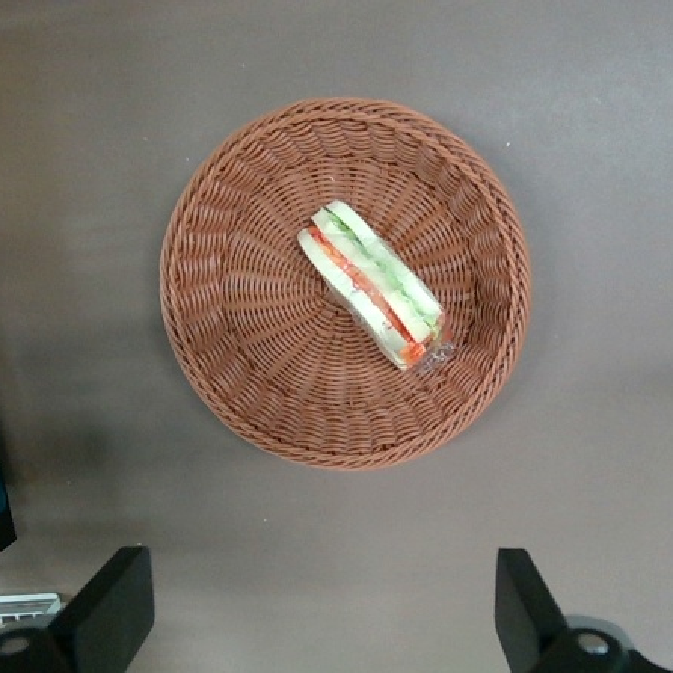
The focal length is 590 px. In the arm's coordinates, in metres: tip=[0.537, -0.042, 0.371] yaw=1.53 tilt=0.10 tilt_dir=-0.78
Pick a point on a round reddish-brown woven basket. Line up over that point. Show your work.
Round reddish-brown woven basket: pixel (233, 347)
Going straight down, the gripper lands at: (378, 350)
Offset right in the image ≈ -0.133 m
Offset up in the image ≈ -0.012 m
Image right, in the arm's axes = (cos(yaw), sin(yaw)) = (cos(1.53), sin(1.53)) = (0.041, 0.999)
Image up, in the arm's axes = (-sin(yaw), cos(yaw)) = (-0.999, 0.041)
Move = offset right × image right + offset up × image up = -0.133 × (0.041, 0.999) + (-0.012) × (-0.999, 0.041) = (0.007, -0.133) m
New position = tip + move = (0.537, -0.042) + (0.007, -0.133) = (0.544, -0.175) m
Length of the move = √(0.007² + (-0.133)²) = 0.133 m
Lined up before the move (within 0.02 m)? 0.133 ≥ 0.02, so no
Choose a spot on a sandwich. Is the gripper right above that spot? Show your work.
Sandwich: pixel (371, 282)
Going straight down, the gripper lands at: (378, 350)
Offset right in the image ≈ -0.004 m
Offset up in the image ≈ 0.051 m
Image right, in the arm's axes = (cos(yaw), sin(yaw)) = (cos(1.53), sin(1.53)) = (0.041, 0.999)
Image up, in the arm's axes = (-sin(yaw), cos(yaw)) = (-0.999, 0.041)
Move = offset right × image right + offset up × image up = -0.004 × (0.041, 0.999) + 0.051 × (-0.999, 0.041) = (-0.051, -0.002) m
New position = tip + move = (0.537, -0.042) + (-0.051, -0.002) = (0.486, -0.044) m
Length of the move = √((-0.051)² + (-0.002)²) = 0.051 m
Lined up (within 0.02 m)? 0.051 ≥ 0.02, so no
